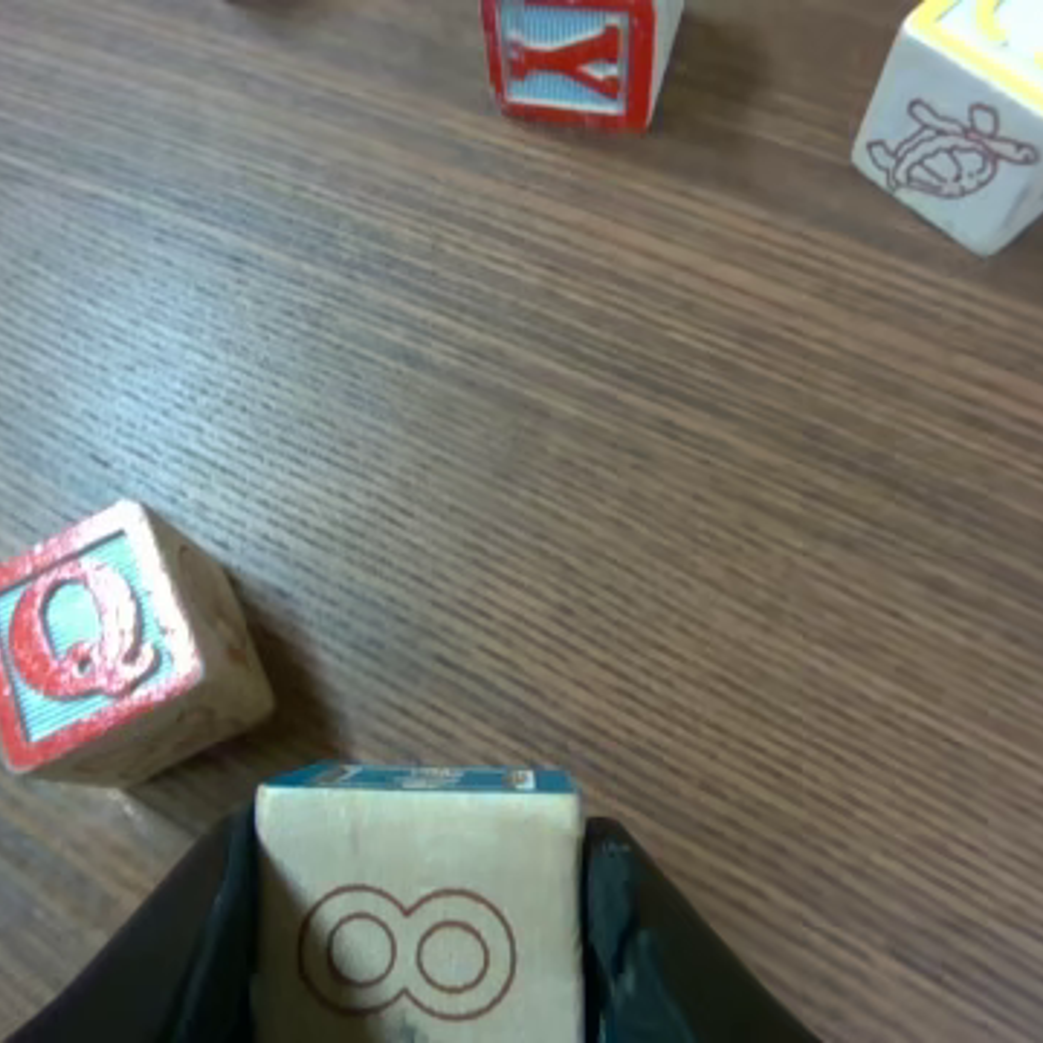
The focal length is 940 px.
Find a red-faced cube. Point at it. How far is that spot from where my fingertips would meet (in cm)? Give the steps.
Where the fingertips would meet: pixel (420, 864), depth ~ 9.5 cm
Red-faced cube: pixel (577, 47), depth ~ 15.9 cm
Forward = object depth - fingertip depth = 15.9 - 9.5 = 6.4 cm
Right of the fingertips ~ 2.7 cm
Down from the fingertips ~ -11.5 cm
Distance = sqrt(forward**2 + right**2 + down**2) = sqrt(6.4**2 + 2.7**2 + (-11.5)**2) = 13.4 cm
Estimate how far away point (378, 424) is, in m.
0.163
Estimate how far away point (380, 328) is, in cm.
16.9
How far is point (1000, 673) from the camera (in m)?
0.134
